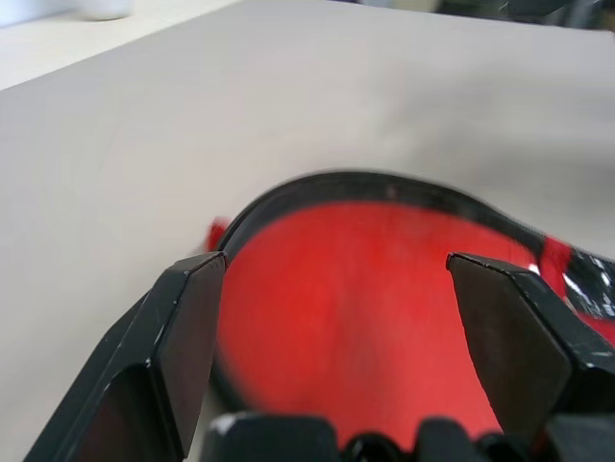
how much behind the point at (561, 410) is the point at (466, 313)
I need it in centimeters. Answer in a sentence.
The point at (466, 313) is farther from the camera than the point at (561, 410) by 3.2 cm.
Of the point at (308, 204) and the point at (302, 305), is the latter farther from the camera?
no
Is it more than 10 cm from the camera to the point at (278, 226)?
yes
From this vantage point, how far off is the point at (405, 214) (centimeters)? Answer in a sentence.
The z-distance from the camera to the point at (405, 214) is 22.2 cm.
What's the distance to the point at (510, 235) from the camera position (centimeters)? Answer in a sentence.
The distance between the lens and the point at (510, 235) is 21.2 cm.
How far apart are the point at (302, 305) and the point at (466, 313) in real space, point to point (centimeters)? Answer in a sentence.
The distance from the point at (302, 305) to the point at (466, 313) is 9.4 cm.
